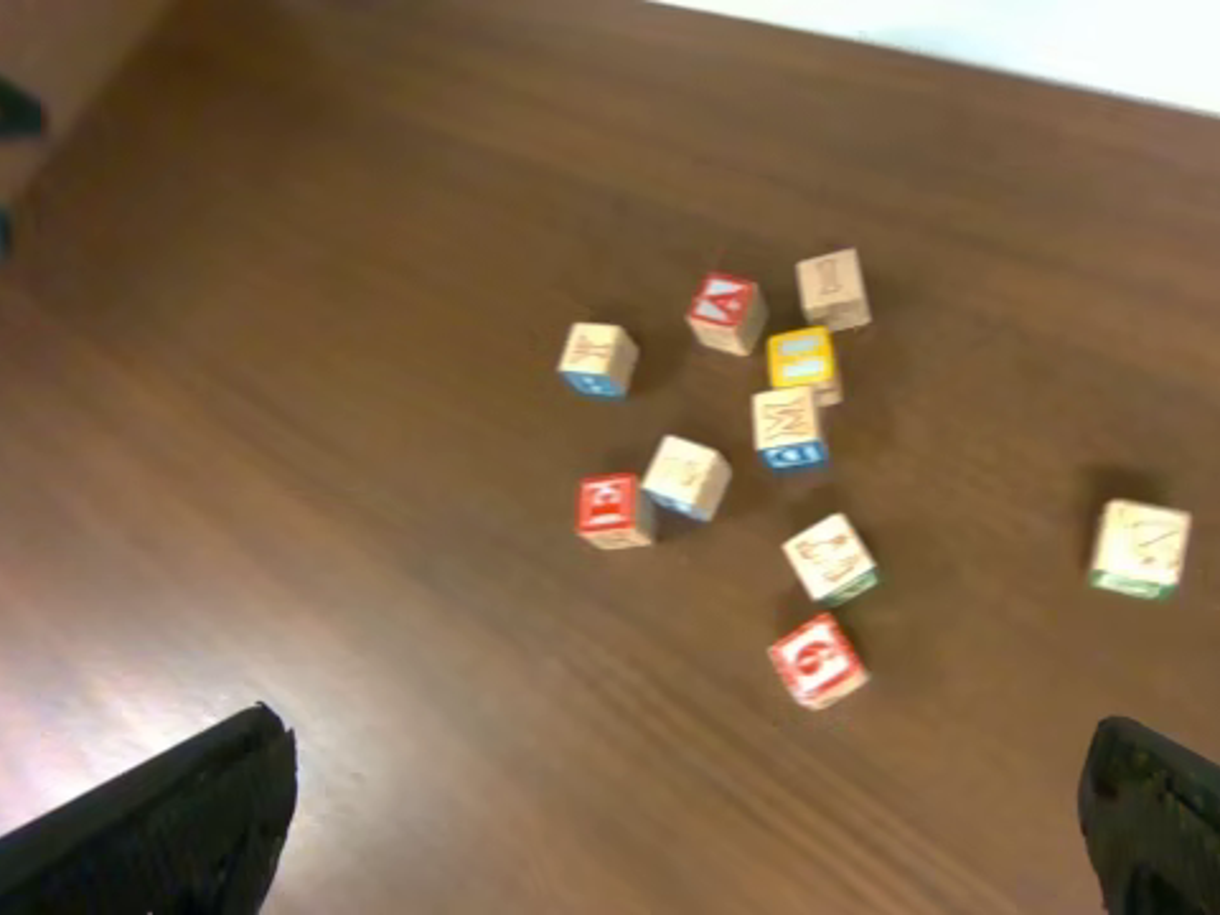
Question: A person stands in front of the camera, facing it. Which of their hands, left or right, is farther from the yellow-faced cube at x=801, y=346?
Answer: right

Question: If this photo were flipped horizontally, which side would the pale block at x=829, y=275 be on, right or left?
Answer: left

Question: If a pan meant to centre the pale block at x=829, y=275 went the right way but far too far, which edge of the view would the pale block at x=829, y=275 drift toward, right or left?
Answer: left

